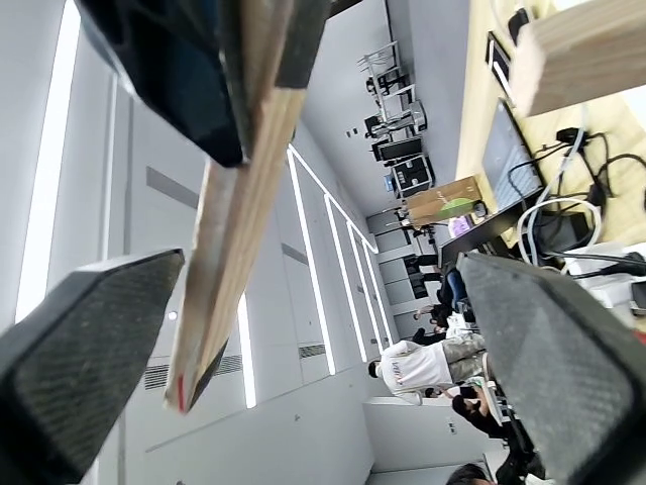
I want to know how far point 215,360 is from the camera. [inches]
Looks like 5.1 inches.

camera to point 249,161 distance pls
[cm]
It's roughly 9.0 centimeters from the lens.

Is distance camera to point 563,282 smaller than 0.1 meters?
yes

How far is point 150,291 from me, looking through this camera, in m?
Depth: 0.078 meters.

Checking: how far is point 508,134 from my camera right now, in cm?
Roughly 74.0 centimeters from the viewpoint.

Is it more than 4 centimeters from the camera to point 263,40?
yes

